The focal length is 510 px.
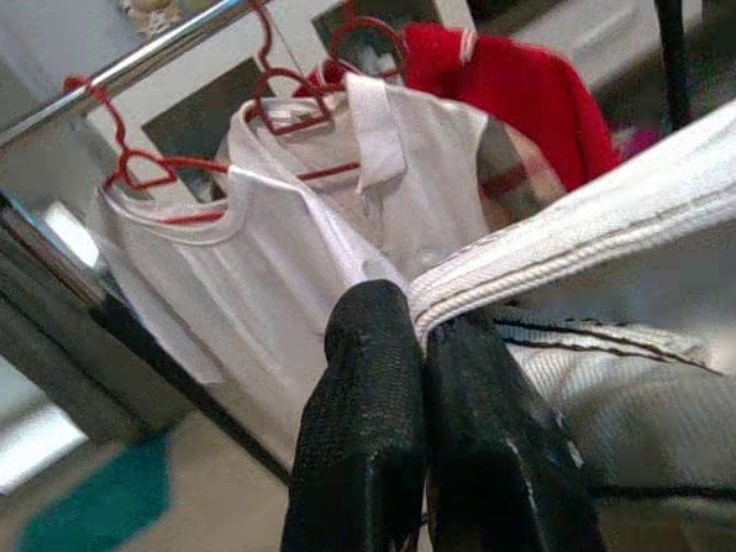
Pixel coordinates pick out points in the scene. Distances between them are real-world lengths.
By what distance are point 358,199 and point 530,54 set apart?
0.652 feet

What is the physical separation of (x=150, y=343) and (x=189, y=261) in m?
0.096

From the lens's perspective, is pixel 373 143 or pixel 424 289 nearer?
pixel 424 289

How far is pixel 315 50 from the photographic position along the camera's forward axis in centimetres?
87.5

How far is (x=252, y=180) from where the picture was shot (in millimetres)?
404

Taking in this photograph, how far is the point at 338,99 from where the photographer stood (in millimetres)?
442

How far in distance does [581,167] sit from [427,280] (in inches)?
15.92

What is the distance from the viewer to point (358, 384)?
0.065 meters

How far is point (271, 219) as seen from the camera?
0.424 m

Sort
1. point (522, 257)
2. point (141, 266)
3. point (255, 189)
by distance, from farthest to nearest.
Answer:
1. point (141, 266)
2. point (255, 189)
3. point (522, 257)

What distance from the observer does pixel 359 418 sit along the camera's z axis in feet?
0.198

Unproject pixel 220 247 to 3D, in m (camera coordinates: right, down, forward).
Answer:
(-0.141, -0.027, 0.476)

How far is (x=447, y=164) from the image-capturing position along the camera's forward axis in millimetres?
424

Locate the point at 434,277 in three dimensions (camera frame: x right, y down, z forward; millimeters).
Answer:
(11, 0, 84)

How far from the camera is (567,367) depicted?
88mm

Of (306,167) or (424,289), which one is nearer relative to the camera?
(424,289)

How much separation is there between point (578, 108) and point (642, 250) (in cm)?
38.4

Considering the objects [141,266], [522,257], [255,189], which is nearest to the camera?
[522,257]

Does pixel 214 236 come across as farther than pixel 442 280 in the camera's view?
Yes

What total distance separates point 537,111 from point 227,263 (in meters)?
0.314

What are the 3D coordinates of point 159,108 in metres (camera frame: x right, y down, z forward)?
(-0.343, -0.277, 0.815)

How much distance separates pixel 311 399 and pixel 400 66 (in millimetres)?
473

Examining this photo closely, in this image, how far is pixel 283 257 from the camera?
0.451 metres
